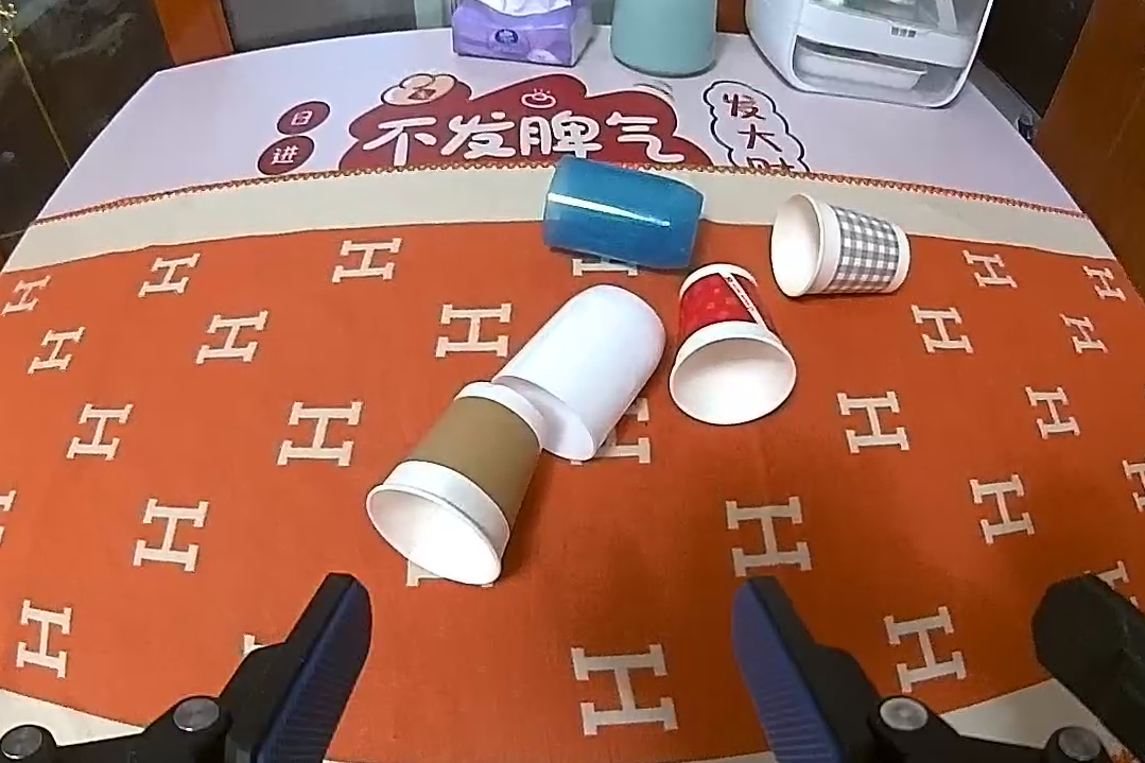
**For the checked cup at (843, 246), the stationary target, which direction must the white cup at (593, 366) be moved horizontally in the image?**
right

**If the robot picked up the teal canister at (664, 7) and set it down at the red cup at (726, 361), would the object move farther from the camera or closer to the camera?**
closer

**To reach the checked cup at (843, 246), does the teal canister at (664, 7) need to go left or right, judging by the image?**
right

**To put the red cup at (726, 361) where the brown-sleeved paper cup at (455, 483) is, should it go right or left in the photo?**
left

